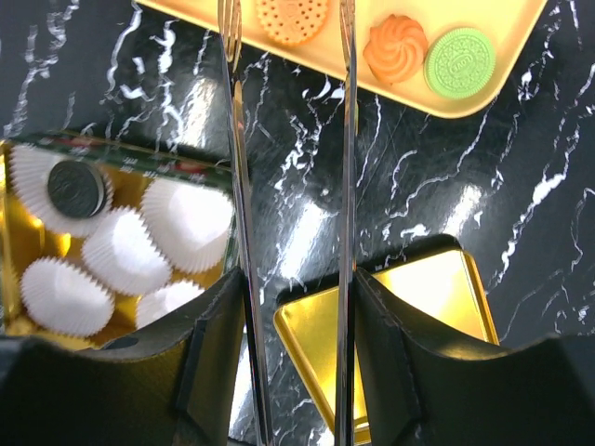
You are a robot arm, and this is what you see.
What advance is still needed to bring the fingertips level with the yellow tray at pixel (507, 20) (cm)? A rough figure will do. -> 17 cm.
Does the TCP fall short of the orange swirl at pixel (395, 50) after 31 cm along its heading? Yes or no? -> No.
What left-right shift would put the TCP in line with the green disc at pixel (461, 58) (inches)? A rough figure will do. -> Right by 4 in.
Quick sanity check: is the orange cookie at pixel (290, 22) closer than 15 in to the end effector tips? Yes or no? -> Yes.
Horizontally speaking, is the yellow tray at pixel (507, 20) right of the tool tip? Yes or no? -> Yes.
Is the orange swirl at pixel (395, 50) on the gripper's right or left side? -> Right.
